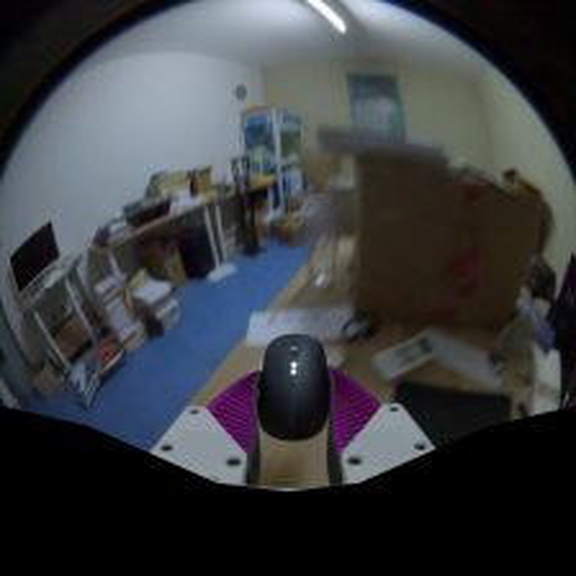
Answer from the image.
the spot at pixel (163, 397)/the spot at pixel (232, 263) farther from lens = the spot at pixel (232, 263)
the spot at pixel (117, 363) observed depth = 113.2 cm
the spot at pixel (379, 199) depth (from camera) = 30.5 cm
the spot at pixel (240, 420) vs the spot at pixel (299, 379) closest = the spot at pixel (240, 420)
range to the spot at pixel (253, 361) = 36.9 cm
